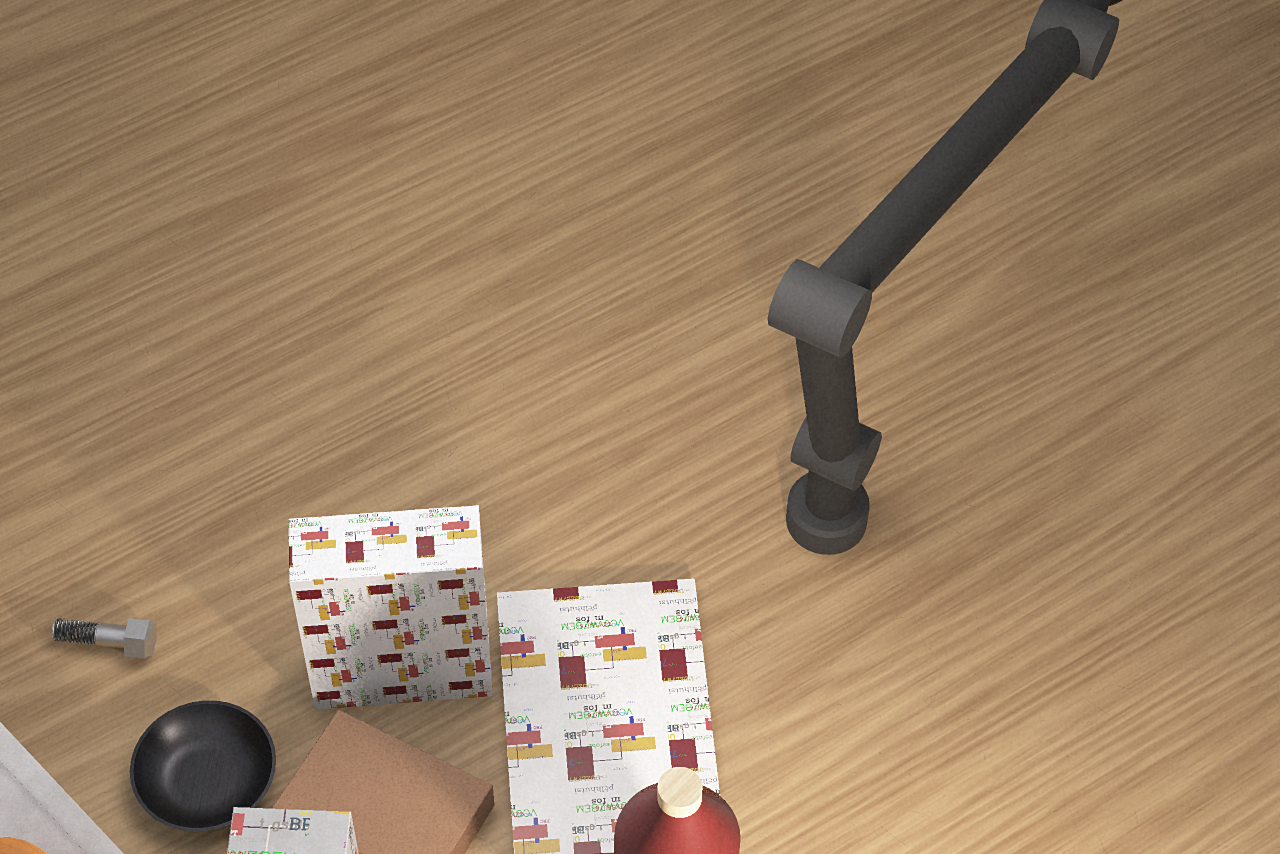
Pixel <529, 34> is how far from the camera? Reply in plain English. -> Looks like 2.51 meters.
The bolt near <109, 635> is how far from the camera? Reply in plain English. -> Looks like 2.10 meters.
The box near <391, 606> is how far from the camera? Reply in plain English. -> Looks like 1.96 meters.
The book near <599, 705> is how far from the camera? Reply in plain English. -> Looks like 2.08 meters.
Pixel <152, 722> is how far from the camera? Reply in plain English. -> Looks like 2.08 meters.
